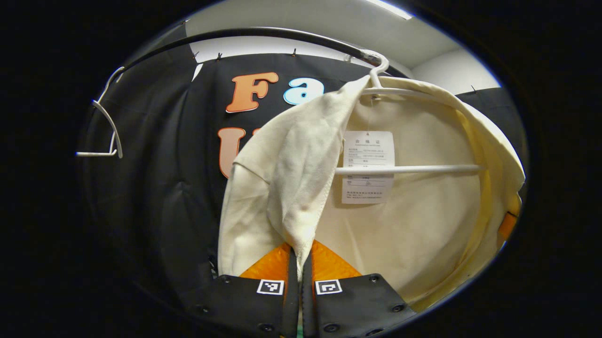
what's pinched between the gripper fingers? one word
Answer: fabric
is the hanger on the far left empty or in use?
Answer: looks empty
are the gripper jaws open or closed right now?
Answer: The jaws look closed.
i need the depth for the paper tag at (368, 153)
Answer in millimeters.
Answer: ~130mm
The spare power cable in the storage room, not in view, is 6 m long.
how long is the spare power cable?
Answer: 6 m
